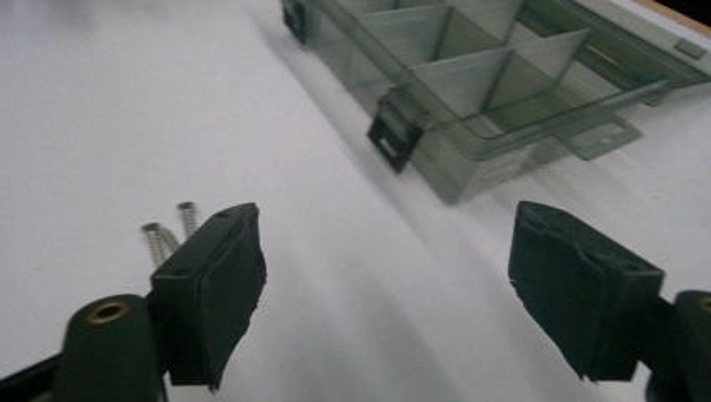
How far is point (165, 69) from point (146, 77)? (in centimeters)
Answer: 1.2 centimetres
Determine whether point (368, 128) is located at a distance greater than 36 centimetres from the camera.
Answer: Nope
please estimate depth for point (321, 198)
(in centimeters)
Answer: 16.3 centimetres
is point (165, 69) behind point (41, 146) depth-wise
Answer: Yep
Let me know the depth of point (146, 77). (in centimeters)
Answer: 20.2 centimetres
